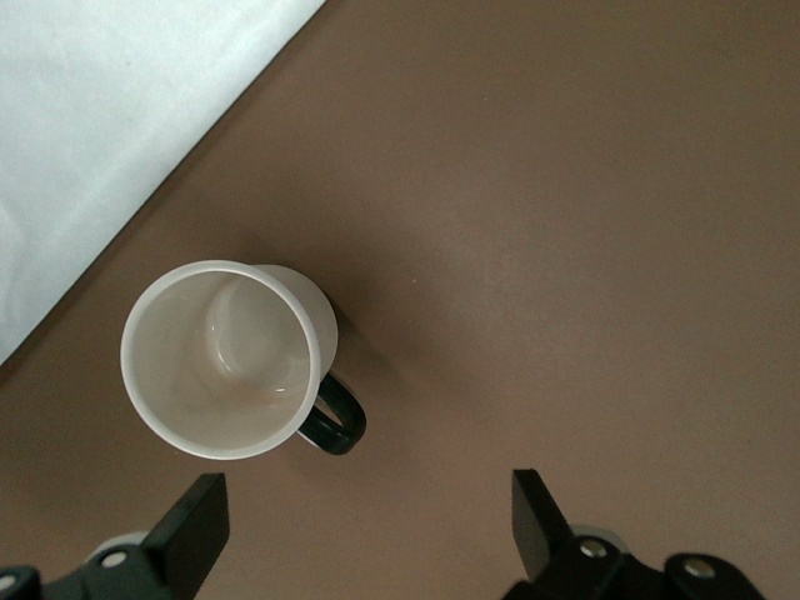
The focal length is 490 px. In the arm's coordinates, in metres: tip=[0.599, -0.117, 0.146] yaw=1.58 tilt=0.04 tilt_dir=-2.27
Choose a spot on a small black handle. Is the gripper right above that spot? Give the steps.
Small black handle: pixel (354, 421)
Where the gripper would land: (390, 373)
Error right in the image ≈ -0.018 m
Error up in the image ≈ -0.016 m
Image right, in the arm's axes = (cos(yaw), sin(yaw)) = (cos(1.58), sin(1.58)) = (-0.009, 1.000)
Image up, in the arm's axes = (-sin(yaw), cos(yaw)) = (-1.000, -0.009)
Move = error right · image right + error up · image up = -0.018 · (-0.009, 1.000) + (-0.016) · (-1.000, -0.009) = (0.016, -0.018) m
Target = tip + move = (0.599, -0.117) + (0.016, -0.018) = (0.615, -0.135) m
Distance to move = √(0.016² + (-0.018)²) = 0.024 m
Lined up (within 0.02 m)? 0.024 ≥ 0.02, so no
